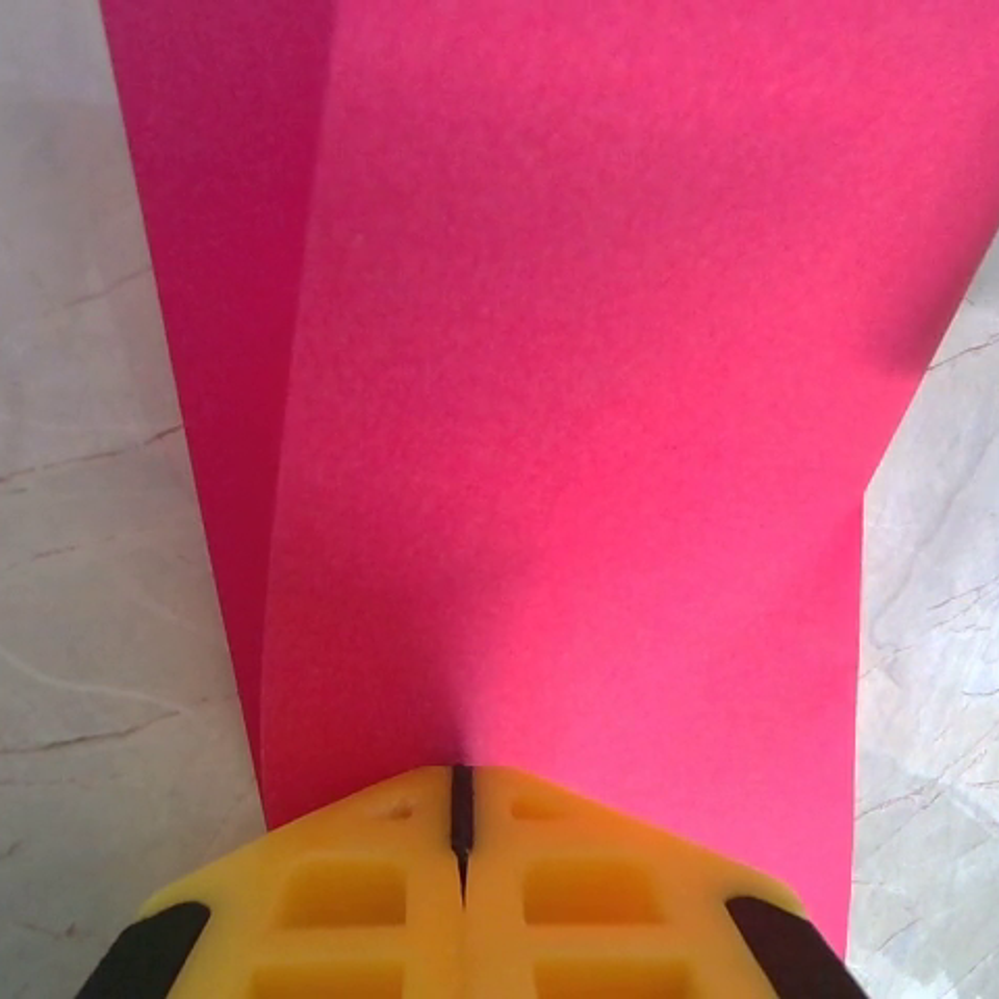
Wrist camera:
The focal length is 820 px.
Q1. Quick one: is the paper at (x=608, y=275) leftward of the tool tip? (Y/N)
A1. N

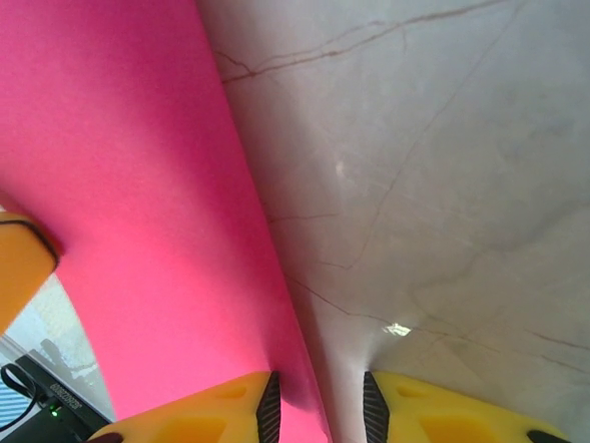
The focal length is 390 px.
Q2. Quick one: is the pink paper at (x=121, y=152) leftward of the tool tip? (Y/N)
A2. Y

